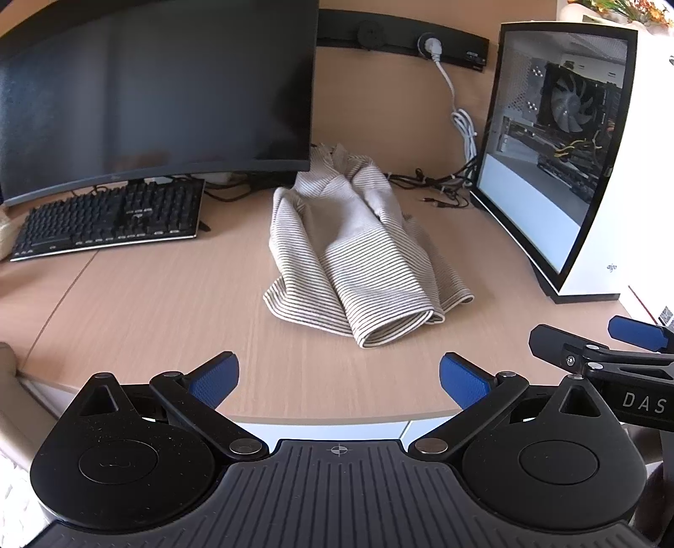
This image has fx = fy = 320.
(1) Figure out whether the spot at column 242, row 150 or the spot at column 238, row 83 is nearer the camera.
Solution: the spot at column 238, row 83
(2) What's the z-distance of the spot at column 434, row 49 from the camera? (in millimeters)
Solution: 458mm
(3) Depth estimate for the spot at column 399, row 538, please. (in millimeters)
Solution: 37mm
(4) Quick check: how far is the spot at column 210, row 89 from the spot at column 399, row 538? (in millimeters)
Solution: 521mm
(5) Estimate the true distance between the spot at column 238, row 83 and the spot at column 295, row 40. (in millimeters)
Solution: 106mm
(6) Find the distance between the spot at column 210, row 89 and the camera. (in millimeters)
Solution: 391mm
